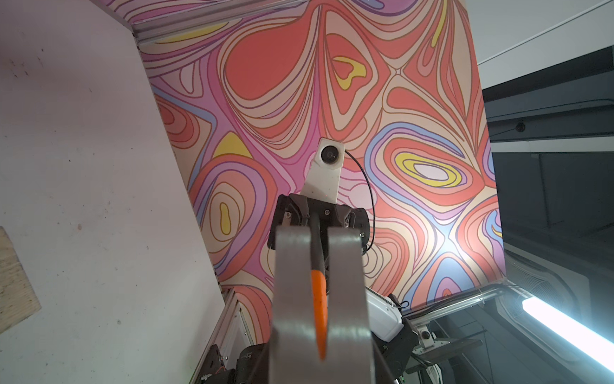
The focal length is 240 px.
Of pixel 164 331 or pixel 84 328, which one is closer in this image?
pixel 84 328

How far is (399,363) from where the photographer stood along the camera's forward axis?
0.066 m

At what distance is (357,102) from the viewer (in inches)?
28.07

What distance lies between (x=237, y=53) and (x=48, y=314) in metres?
0.660

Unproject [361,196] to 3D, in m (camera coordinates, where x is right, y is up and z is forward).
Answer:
(0.176, -0.013, 0.752)

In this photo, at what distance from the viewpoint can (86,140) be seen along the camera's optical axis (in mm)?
382

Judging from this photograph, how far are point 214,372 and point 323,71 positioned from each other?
76.7cm

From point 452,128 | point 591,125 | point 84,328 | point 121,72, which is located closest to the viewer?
point 84,328

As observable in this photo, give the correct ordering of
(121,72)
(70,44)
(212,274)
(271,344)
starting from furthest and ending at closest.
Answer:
1. (212,274)
2. (121,72)
3. (70,44)
4. (271,344)

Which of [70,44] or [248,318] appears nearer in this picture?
[70,44]

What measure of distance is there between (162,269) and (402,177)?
0.674 m

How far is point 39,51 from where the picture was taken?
34.5cm

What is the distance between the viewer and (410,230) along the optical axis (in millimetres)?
775

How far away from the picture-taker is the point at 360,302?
0.272 ft

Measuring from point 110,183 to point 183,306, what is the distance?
0.265m

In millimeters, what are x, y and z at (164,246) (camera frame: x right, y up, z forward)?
(-289, -103, 495)

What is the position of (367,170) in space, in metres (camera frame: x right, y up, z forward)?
(0.192, 0.065, 0.739)

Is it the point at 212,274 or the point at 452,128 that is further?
the point at 452,128

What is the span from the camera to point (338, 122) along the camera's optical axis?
71.8cm

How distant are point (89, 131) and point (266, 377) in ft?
1.590

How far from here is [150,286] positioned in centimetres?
43.0

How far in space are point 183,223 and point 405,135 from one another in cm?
67.3

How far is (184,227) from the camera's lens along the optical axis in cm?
58.7
